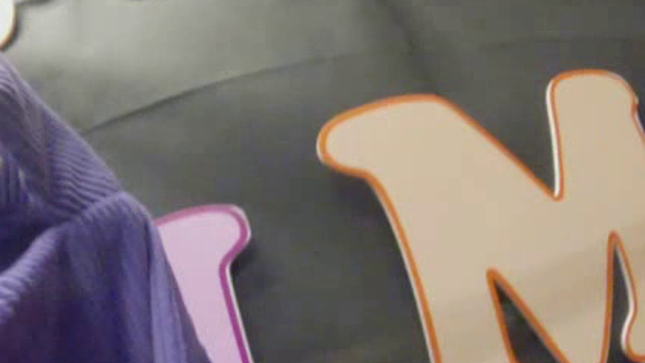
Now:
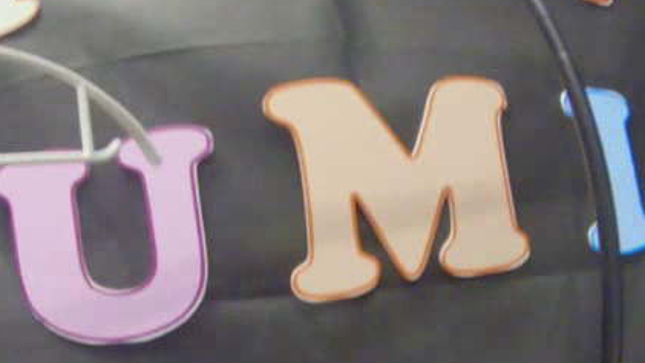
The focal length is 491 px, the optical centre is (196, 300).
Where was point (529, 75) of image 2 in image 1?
[639, 60]
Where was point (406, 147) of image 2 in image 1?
[544, 180]
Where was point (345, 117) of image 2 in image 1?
[447, 147]
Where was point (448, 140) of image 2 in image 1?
[588, 162]
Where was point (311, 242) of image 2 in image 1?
[437, 362]
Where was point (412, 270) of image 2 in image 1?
out of view
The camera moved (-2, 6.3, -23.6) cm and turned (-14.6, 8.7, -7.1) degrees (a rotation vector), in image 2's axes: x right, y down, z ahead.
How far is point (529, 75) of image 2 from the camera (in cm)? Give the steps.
Same point in image 1: (639, 60)
Lens distortion: too large to triangulate
Depth ≈ 53.3 cm
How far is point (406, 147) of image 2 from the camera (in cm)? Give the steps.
Same point in image 1: (544, 180)
Lens distortion: too large to triangulate
Depth ≈ 55.6 cm
